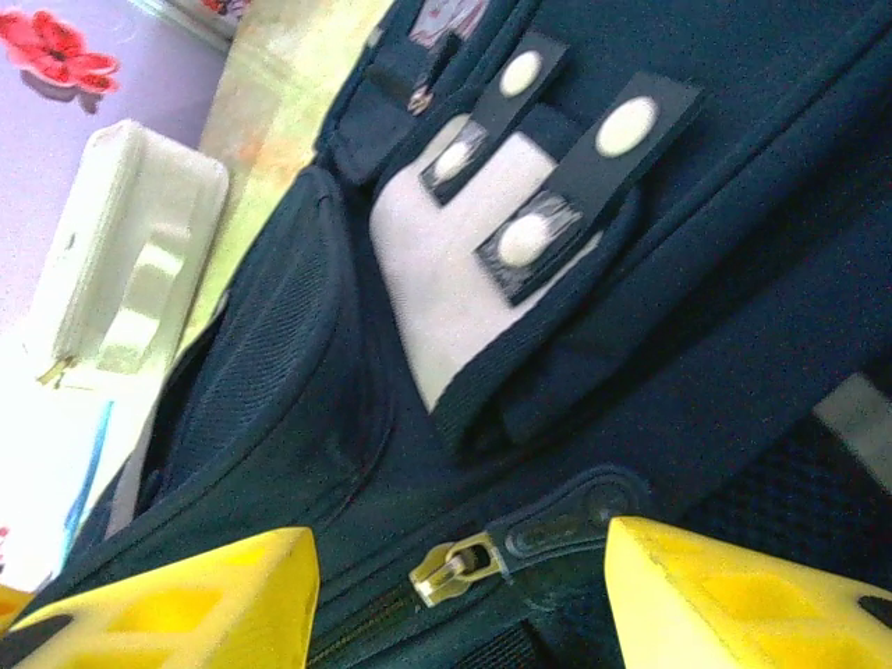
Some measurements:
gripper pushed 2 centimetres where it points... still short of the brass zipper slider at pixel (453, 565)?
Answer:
no
